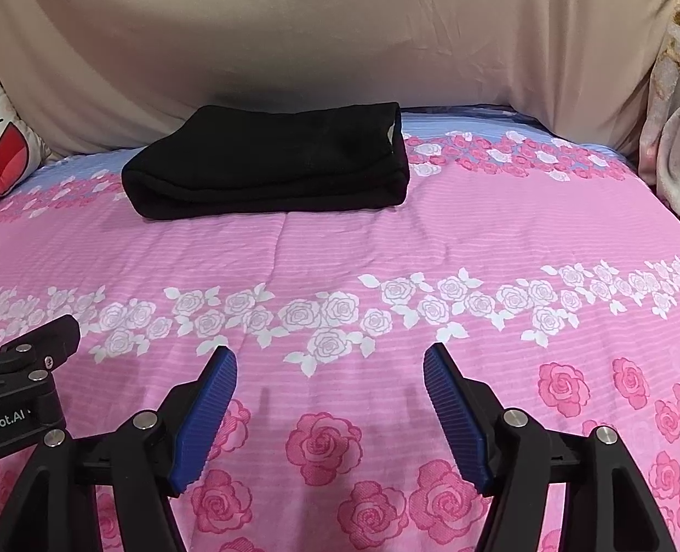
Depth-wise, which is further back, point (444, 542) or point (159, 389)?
I think point (159, 389).

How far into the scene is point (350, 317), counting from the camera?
I'd say 21.6 cm.

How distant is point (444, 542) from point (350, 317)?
About 14.5 cm.

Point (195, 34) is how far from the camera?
The depth is 34.1 cm.

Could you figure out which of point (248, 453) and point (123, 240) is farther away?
Point (123, 240), by depth.

